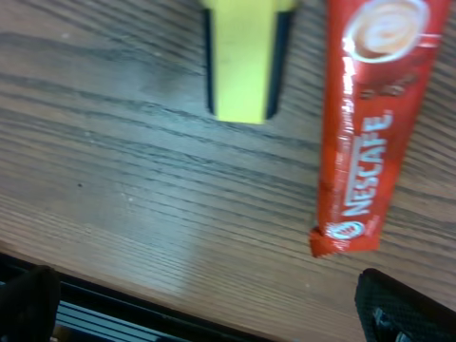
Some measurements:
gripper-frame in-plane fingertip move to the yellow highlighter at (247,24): right: 1.0cm, up: 7.2cm
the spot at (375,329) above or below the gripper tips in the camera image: below
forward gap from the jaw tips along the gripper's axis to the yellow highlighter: 1.5cm
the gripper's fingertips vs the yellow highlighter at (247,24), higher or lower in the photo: lower
